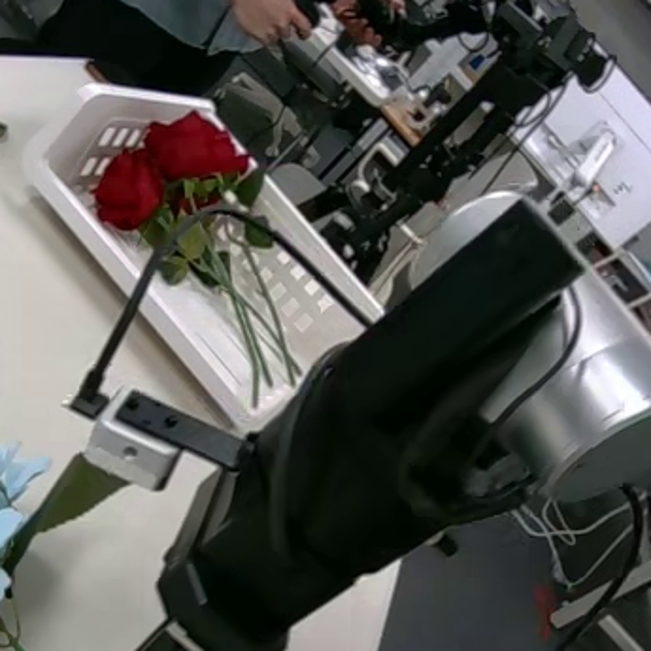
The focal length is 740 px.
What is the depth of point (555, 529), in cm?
324.2
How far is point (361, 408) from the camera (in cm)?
27.6
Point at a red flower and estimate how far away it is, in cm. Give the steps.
Pixel: (129, 189)
Edges: (105, 167), (152, 214)
Span in the image = sqrt((152 - 105)^2 + (214 - 167)^2) = 66 px
Actual span ≈ 6.8 cm
Depth = focal length * actual span / span in the image = 740 * 6.8 / 66 = 76.2 cm
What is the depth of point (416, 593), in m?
2.27
